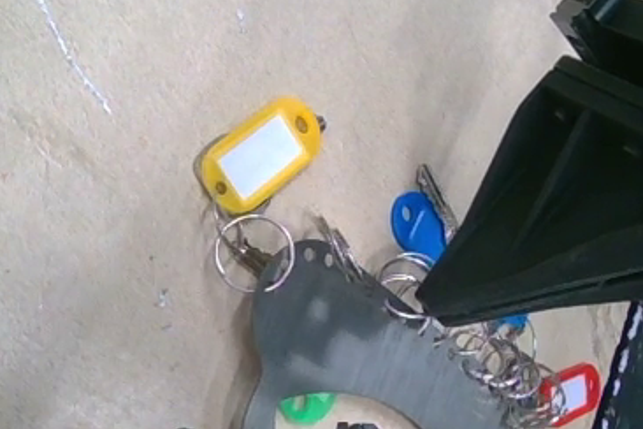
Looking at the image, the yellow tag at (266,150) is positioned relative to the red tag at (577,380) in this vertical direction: up.
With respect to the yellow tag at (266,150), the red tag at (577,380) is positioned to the right in the frame.
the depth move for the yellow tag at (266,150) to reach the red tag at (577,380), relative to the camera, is farther
